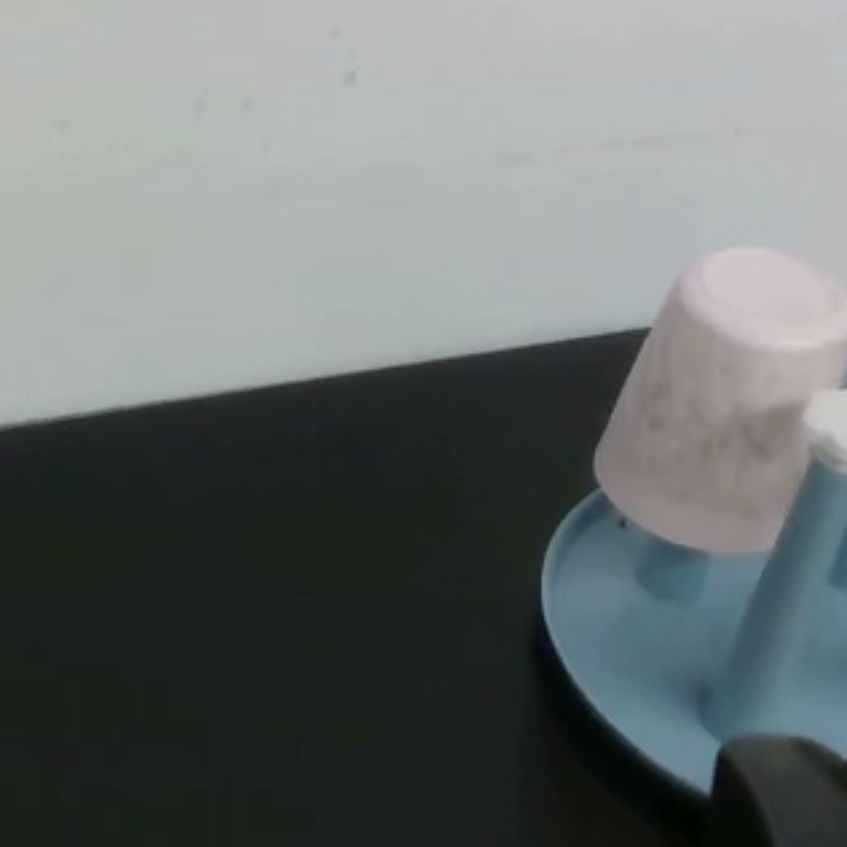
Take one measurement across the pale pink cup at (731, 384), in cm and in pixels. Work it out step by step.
True span ≈ 11.1 cm
Opposite edges: (669, 539), (783, 256)
Span in pixels = sqrt((783 - 669)^2 + (539 - 256)^2) = 305 px
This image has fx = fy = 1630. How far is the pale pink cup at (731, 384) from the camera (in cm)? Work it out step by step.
Depth = focal length * true span / span in pixels = 1630 * 11.1 / 305 = 59.3 cm
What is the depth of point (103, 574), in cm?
69.2
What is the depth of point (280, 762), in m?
0.615
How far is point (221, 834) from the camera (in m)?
0.587
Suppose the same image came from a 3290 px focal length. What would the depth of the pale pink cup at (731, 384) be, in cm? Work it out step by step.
Depth = focal length * true span / span in pixels = 3290 * 11.1 / 305 = 119.7 cm
